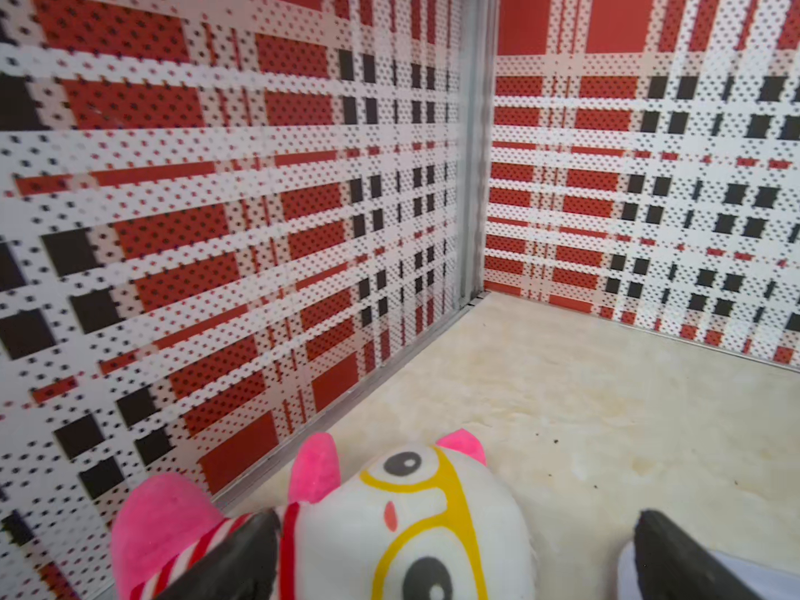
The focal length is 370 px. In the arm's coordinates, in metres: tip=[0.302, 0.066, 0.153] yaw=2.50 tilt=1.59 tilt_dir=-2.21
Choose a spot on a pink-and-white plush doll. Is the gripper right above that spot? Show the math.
Pink-and-white plush doll: pixel (423, 539)
Going straight down, the gripper lands: below the image
Error right in the image ≈ -0.010 m
Error up in the image ≈ 0.044 m
Image right, in the arm's axes = (cos(yaw), sin(yaw)) = (cos(2.50), sin(2.50)) = (-0.801, 0.598)
Image up, in the arm's axes = (-sin(yaw), cos(yaw)) = (-0.598, -0.801)
Move = error right * image right + error up * image up = -0.010 * (-0.801, 0.598) + 0.044 * (-0.598, -0.801) = (-0.018, -0.041) m
Goal = tip + move = (0.302, 0.066) + (-0.018, -0.041) = (0.284, 0.025) m
Distance to move = sqrt((-0.018)^2 + (-0.041)^2) = 0.045 m
Lined up (within 0.02 m)? 0.045 >= 0.02, so no
